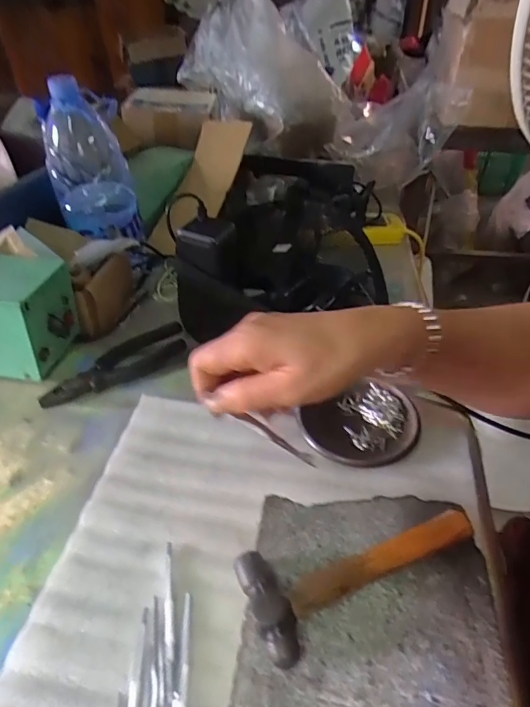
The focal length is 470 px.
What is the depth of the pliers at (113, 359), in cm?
50.3
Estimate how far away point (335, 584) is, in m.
0.28
